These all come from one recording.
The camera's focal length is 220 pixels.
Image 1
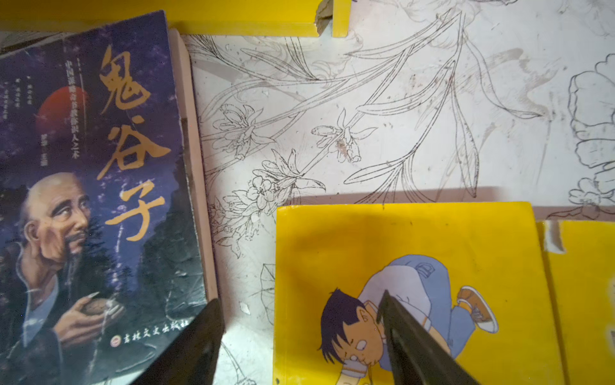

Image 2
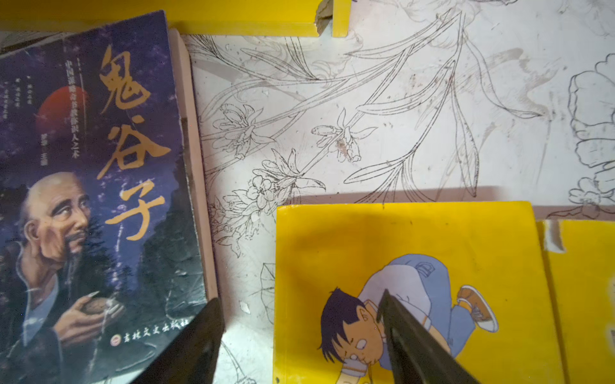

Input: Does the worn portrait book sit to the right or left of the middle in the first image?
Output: right
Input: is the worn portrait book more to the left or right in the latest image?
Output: right
